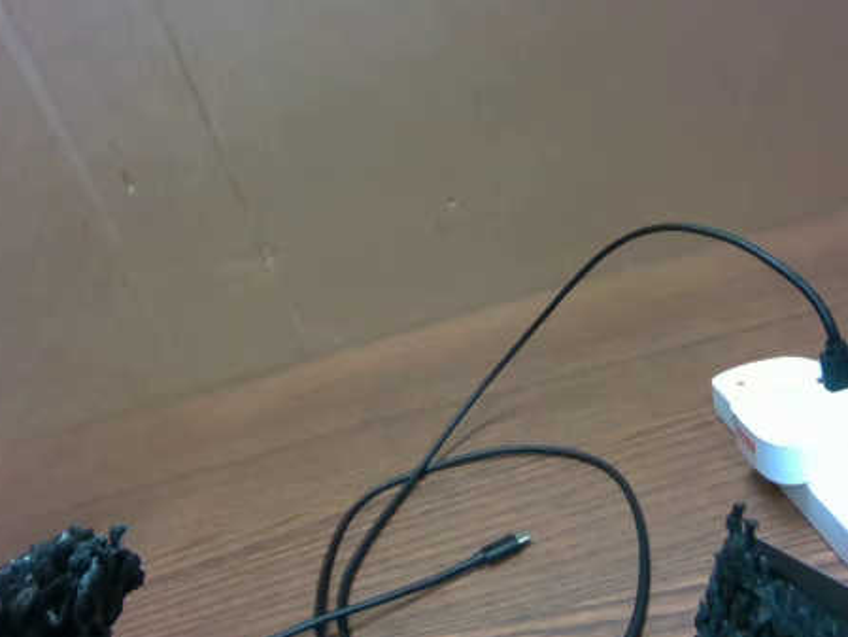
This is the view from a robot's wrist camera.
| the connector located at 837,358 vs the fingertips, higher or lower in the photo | higher |
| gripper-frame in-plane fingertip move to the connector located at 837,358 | right: 19 centimetres, down: 5 centimetres |
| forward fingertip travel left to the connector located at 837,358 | 18 centimetres |
